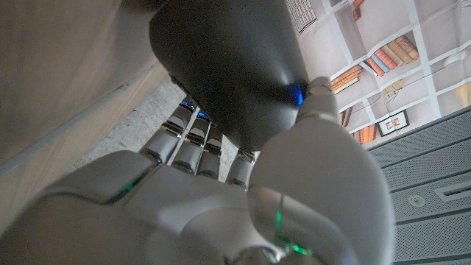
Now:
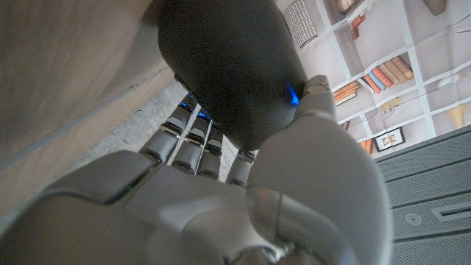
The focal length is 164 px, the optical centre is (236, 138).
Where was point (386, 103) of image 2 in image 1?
[390, 86]
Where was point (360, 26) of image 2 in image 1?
[362, 5]
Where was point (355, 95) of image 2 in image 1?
[357, 80]
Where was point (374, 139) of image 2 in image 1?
[378, 124]
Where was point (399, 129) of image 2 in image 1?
[403, 112]
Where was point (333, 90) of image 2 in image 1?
[334, 76]
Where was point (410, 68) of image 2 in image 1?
[415, 47]
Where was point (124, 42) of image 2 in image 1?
[102, 34]
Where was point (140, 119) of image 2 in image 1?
[136, 120]
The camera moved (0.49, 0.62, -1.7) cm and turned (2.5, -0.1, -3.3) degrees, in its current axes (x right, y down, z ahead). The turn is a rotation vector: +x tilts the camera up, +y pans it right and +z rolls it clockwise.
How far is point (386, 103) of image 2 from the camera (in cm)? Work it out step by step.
In image 1: (390, 86)
Lens distortion: small
Corrected for the turn = (390, 86) rotated by (-2.5, 0.1, 3.3) degrees = (391, 103)
Parallax in x = 391 − 386 = 5 px, too small to triangulate
Depth ≈ 68.1 cm
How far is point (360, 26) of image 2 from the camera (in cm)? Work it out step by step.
In image 1: (362, 5)
Lens distortion: small, but non-square pixels can throw off triangulation
Depth ≈ 56.0 cm
